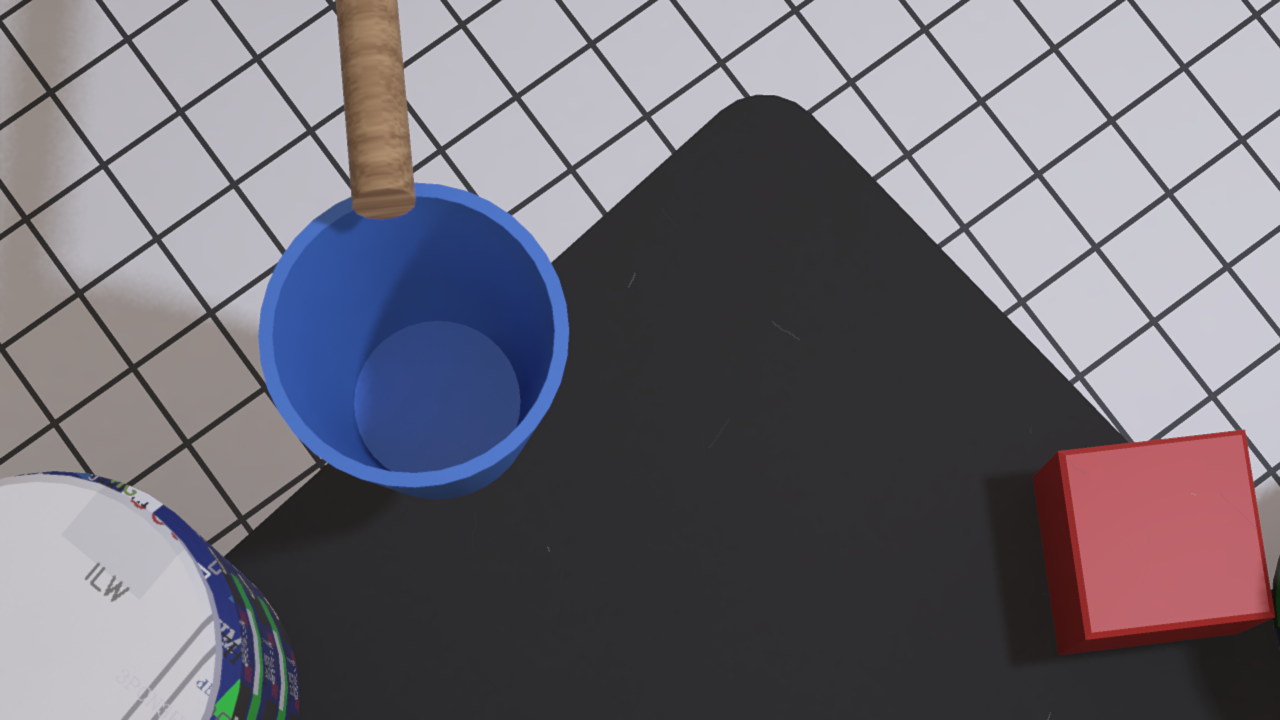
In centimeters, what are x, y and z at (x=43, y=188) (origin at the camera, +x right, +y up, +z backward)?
(-16.0, 4.6, -78.3)

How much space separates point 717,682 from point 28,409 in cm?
19.6

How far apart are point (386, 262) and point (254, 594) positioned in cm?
9.9

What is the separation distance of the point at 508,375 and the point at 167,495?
0.388 ft

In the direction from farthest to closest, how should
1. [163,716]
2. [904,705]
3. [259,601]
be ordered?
[904,705] → [259,601] → [163,716]

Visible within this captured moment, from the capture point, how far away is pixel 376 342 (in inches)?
27.55

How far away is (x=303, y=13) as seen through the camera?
0.792 meters

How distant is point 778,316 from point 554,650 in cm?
10.7

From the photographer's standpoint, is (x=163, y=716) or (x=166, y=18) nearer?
(x=163, y=716)

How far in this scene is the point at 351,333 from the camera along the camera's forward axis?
68.0 cm

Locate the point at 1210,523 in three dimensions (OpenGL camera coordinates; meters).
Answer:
(0.141, -0.040, -0.721)

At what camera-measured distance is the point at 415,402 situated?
0.700m

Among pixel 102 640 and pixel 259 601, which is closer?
pixel 102 640

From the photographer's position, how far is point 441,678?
759 millimetres

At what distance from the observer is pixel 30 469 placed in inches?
30.26

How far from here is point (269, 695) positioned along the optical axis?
688mm

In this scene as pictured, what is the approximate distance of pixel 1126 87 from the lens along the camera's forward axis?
0.791 m

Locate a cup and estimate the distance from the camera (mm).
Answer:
[415,341], 703 mm
